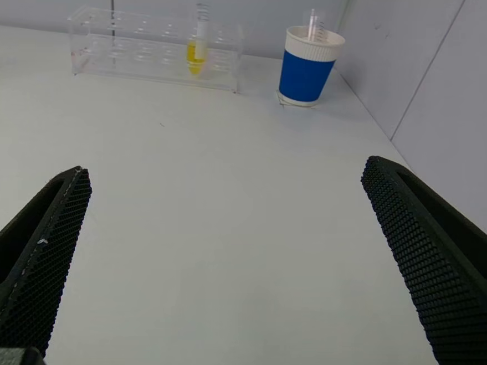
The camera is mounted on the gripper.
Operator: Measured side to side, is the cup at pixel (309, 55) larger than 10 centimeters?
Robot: No.
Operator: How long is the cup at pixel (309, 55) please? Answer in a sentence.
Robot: Tip to tip, the cup at pixel (309, 55) measures about 8.9 centimeters.
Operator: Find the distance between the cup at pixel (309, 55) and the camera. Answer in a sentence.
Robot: From where the picture was taken, the cup at pixel (309, 55) is about 46.0 centimeters away.
